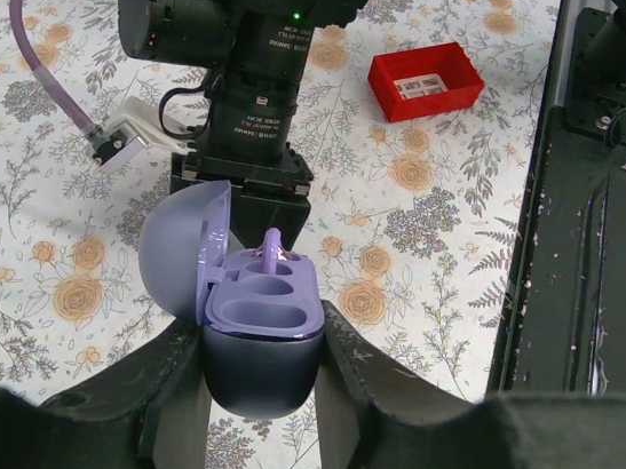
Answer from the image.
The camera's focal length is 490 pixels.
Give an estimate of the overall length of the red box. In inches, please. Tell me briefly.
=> About 4.3 inches, I think.
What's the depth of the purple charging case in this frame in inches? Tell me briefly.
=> Roughly 4.5 inches from the viewpoint.
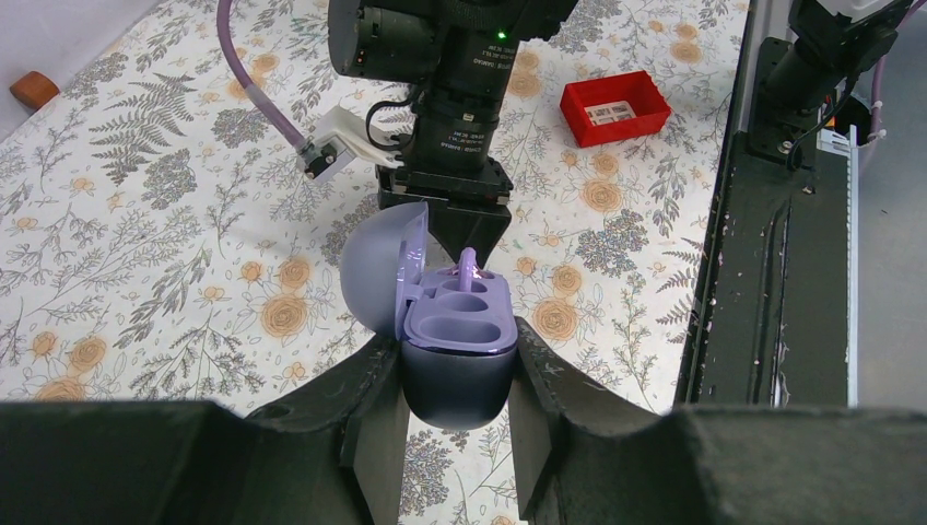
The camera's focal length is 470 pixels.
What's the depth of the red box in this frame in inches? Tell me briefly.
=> Roughly 20.8 inches from the viewpoint.
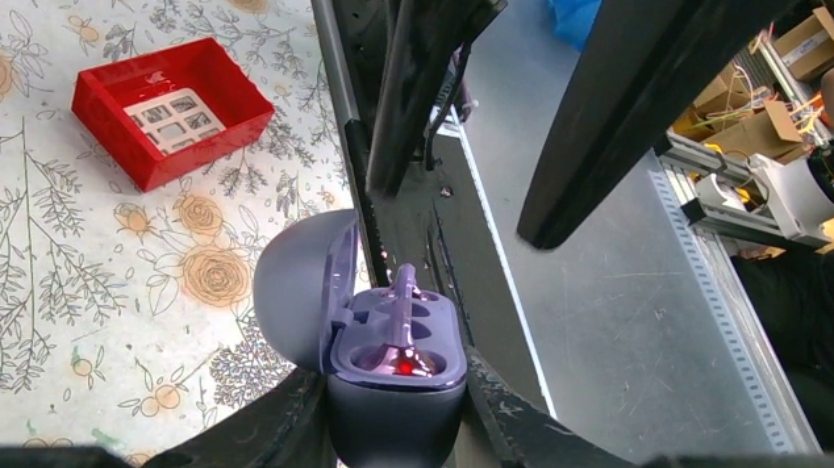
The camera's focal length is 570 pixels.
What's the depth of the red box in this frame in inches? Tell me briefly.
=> Roughly 14.7 inches from the viewpoint.
